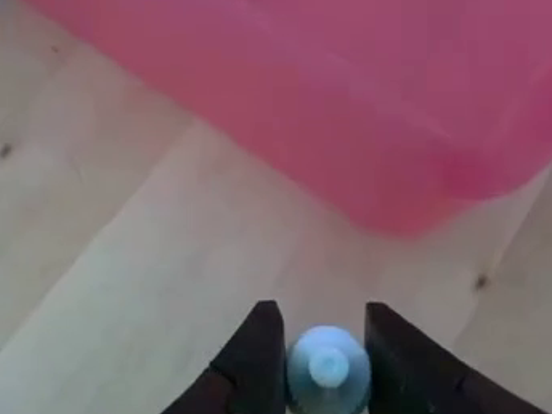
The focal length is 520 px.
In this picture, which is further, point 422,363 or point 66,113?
point 66,113

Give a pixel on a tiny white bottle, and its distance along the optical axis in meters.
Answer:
(328, 374), 0.084 meters

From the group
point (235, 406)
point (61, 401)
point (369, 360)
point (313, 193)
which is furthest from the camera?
point (313, 193)

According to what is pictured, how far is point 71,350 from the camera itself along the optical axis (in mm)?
131

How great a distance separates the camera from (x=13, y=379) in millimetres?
128

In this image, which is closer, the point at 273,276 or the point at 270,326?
the point at 270,326

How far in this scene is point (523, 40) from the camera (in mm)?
165

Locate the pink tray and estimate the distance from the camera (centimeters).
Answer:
[369, 48], 16.5 centimeters

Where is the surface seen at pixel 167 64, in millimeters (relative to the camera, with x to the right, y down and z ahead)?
(-30, -40, 148)

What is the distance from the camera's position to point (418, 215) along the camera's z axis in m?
0.137

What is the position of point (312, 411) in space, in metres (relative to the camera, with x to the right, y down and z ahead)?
(0.006, 0.034, 0.086)

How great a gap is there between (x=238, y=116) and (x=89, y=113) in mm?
48

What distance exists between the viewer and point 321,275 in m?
0.138

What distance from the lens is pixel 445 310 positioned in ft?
0.442

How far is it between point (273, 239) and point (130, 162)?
4.8cm

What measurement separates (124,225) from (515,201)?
0.110m

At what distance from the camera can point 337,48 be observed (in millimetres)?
165

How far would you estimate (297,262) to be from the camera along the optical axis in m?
0.140
